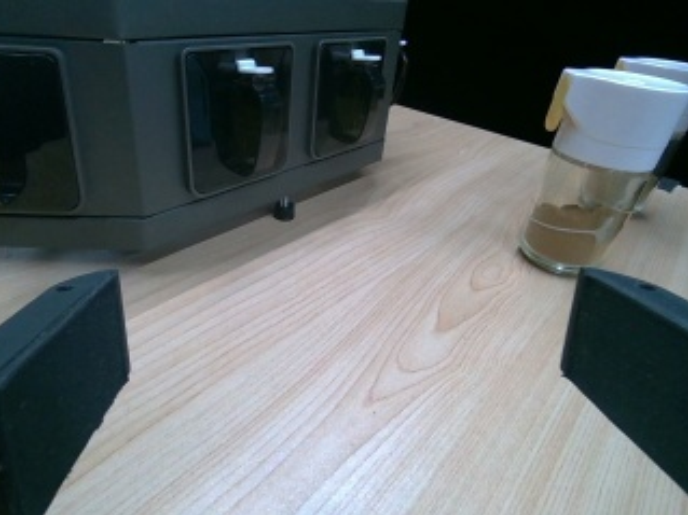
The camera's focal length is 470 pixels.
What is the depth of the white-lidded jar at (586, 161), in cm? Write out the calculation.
Actual size: about 5.3 cm
Opposite edges: (552, 145), (641, 189)
Size in pixels = sqrt((641 - 552)^2 + (189 - 145)^2) = 99 px
Distance = focal length * actual size / size in pixels = 470 * 5.3 / 99 = 25.2 cm
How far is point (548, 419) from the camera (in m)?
0.191
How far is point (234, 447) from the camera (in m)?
0.164
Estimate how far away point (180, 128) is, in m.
0.228
